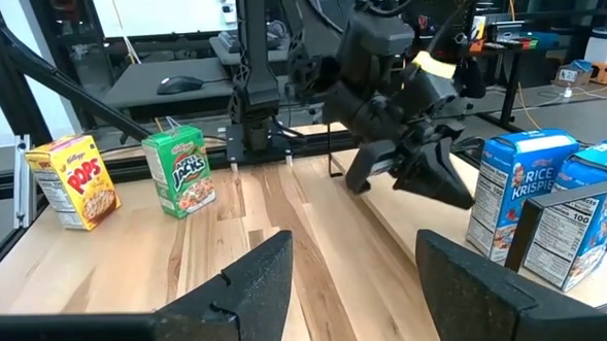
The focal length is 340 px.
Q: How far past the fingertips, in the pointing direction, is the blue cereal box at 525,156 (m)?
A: 0.188 m
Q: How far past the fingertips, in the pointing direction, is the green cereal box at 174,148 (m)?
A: 0.345 m
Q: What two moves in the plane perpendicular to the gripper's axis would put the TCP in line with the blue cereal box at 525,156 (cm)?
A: Right: 16.3 cm / down: 2.4 cm
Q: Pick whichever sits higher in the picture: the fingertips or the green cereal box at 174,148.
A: The green cereal box at 174,148
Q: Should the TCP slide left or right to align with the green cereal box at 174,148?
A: Left
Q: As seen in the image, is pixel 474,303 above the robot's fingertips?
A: No
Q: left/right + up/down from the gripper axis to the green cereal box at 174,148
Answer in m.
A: Left: 0.221 m / down: 0.058 m
